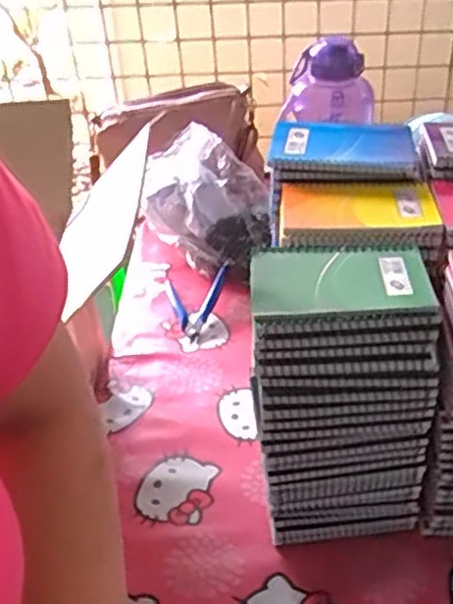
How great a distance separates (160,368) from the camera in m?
0.811

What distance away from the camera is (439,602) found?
22.11 inches

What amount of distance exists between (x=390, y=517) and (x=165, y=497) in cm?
21.3

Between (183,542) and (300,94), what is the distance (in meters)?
0.671

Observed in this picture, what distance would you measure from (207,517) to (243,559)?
0.056 m

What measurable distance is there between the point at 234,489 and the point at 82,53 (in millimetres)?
756

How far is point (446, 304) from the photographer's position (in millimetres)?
498

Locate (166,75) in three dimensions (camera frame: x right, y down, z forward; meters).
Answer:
(-0.092, -0.357, 1.142)

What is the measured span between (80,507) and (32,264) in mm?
143

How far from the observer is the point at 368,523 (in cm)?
60.3

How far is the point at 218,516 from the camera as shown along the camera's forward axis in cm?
64.6

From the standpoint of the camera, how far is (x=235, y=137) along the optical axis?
1.085 meters

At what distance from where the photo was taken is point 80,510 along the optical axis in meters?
0.389

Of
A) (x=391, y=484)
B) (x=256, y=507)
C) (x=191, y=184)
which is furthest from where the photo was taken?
(x=191, y=184)

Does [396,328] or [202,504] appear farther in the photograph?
[202,504]

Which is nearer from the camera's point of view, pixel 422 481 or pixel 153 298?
pixel 422 481

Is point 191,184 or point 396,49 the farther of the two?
point 396,49

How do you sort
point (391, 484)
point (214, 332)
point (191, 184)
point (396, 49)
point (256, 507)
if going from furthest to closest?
point (396, 49) → point (191, 184) → point (214, 332) → point (256, 507) → point (391, 484)

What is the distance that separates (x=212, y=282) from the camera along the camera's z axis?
3.063 feet

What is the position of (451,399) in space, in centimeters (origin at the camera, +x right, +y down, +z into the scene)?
(17.0, 7.4, 51.3)

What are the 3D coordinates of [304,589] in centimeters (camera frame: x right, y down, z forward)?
(6.7, 24.6, 58.1)

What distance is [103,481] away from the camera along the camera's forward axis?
1.311 ft

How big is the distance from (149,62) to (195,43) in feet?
0.257
